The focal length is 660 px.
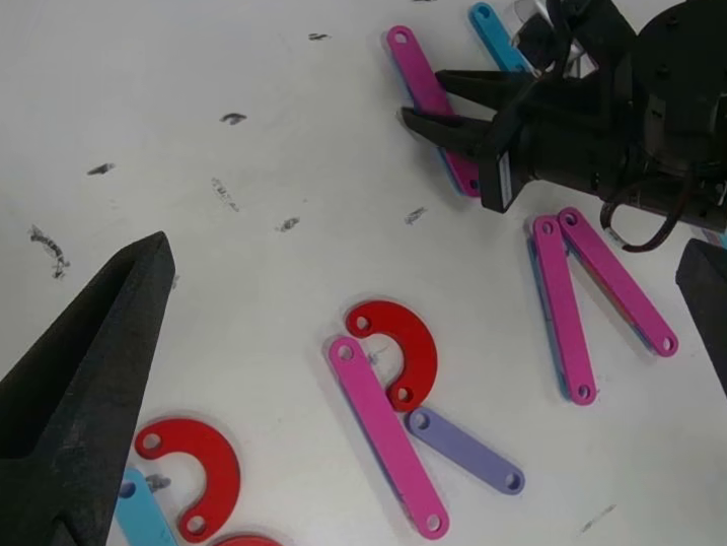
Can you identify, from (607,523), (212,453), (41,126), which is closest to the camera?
(212,453)

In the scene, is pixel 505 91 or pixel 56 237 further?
pixel 505 91

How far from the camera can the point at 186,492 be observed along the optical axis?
1.171 ft

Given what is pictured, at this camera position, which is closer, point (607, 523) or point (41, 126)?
point (41, 126)

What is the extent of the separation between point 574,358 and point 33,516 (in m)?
0.402

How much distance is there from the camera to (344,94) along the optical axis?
443mm

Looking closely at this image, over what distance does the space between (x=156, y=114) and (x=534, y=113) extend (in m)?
0.226

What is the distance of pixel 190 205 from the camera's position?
39.5 centimetres

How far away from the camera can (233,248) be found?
1.301ft

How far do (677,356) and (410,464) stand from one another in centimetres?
22.7

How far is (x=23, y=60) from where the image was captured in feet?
1.279

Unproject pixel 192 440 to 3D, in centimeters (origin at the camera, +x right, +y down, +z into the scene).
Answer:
(-9.3, 9.2, 35.8)

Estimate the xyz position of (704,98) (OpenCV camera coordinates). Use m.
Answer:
(0.148, -0.076, 0.281)

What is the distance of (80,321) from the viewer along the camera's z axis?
0.333ft

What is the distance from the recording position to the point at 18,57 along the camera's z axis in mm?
390

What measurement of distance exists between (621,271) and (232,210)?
27.1 centimetres

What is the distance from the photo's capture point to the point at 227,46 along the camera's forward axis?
42.8 centimetres

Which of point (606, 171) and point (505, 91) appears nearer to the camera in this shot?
point (606, 171)

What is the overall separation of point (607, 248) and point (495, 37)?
175mm

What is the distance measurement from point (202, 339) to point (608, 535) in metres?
0.292

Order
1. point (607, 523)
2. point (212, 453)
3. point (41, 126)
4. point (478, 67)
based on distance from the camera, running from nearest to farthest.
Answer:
point (212, 453), point (41, 126), point (607, 523), point (478, 67)

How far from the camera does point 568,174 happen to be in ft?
1.248

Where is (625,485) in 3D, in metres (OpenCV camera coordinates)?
(0.178, 0.144, 0.437)
